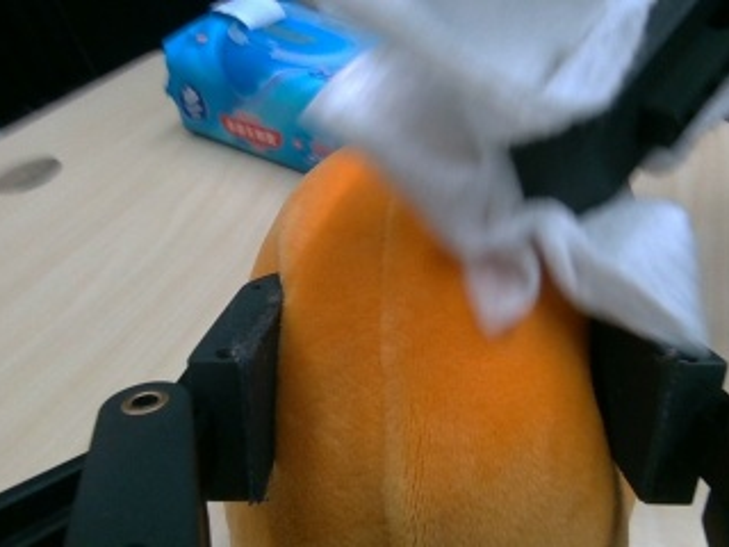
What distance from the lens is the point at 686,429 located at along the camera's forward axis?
6.8 cm

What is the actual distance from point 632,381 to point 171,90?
1.281 ft

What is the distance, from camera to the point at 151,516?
0.05 meters

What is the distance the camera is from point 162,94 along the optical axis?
47.3cm

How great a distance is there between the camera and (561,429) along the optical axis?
7.3 centimetres

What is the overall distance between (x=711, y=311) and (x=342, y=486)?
22.0 cm

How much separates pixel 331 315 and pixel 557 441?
0.128 feet

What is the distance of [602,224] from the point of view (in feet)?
0.22

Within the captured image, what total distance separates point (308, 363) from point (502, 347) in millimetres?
30

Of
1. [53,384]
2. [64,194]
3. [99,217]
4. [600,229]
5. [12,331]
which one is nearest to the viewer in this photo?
[600,229]

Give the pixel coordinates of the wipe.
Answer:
(500,194)

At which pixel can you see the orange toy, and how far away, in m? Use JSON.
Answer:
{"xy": [418, 386], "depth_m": 0.072}

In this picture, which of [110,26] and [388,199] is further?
[110,26]

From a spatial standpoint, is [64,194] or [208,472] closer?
[208,472]

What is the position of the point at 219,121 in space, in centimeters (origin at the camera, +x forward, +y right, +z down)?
(36.1, -10.4, -10.9)

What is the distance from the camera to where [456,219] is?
0.213 feet

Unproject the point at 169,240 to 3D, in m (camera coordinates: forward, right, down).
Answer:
(0.306, -0.118, -0.020)

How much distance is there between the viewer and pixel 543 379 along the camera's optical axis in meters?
0.07

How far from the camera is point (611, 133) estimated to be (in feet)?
0.23
